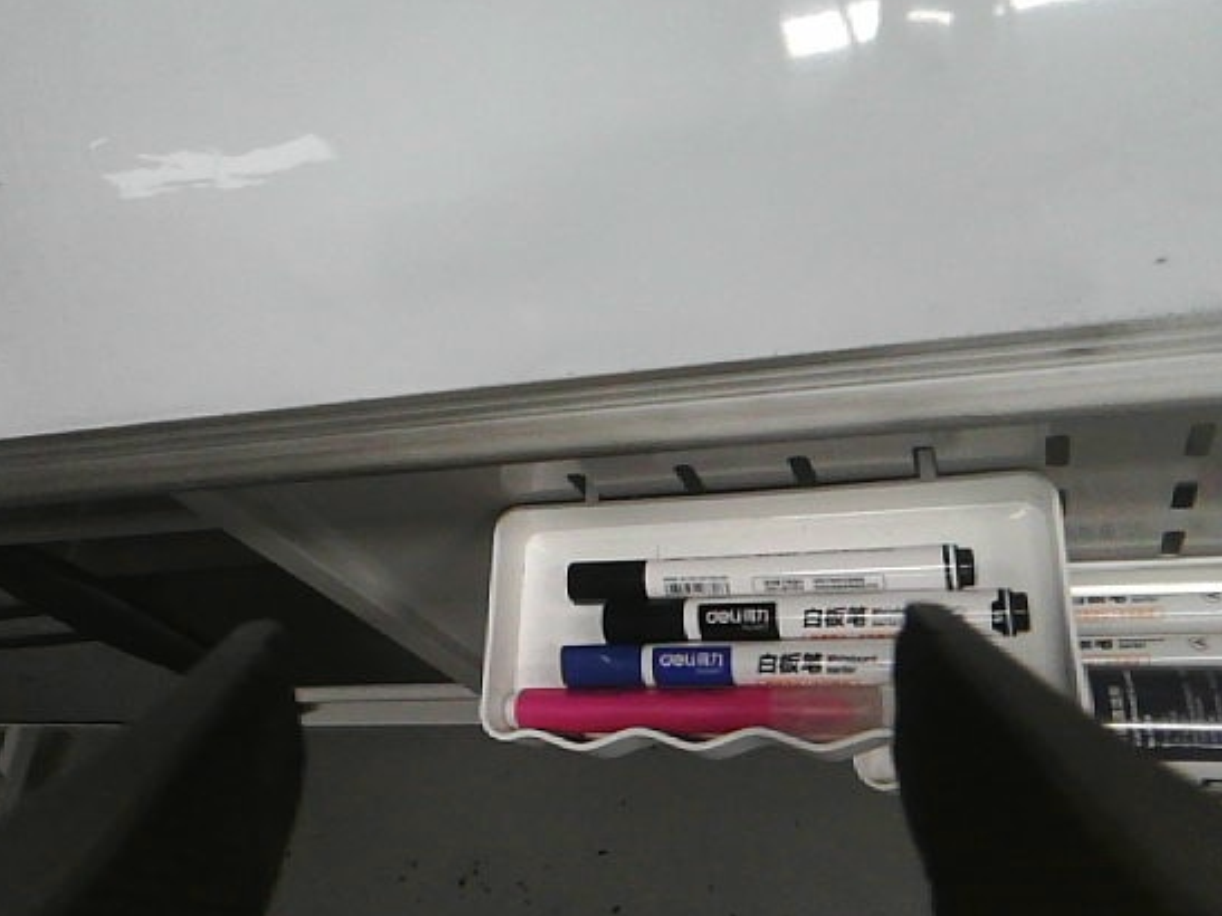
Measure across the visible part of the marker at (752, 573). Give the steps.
Physical span ≈ 14.6 cm
Opposite edges: (568, 580), (972, 565)
Span in pixels = √((972 - 568)² + (580 - 565)²) = 404 px
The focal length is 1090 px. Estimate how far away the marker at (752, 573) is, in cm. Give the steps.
Depth = focal length · physical span / span in pixels = 1090 · 14.6 / 404 = 39.4 cm
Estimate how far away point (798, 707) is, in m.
0.371
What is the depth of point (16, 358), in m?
0.305
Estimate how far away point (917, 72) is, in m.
0.215
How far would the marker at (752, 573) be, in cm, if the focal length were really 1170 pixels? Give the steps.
Depth = focal length · physical span / span in pixels = 1170 · 14.6 / 404 = 42.3 cm
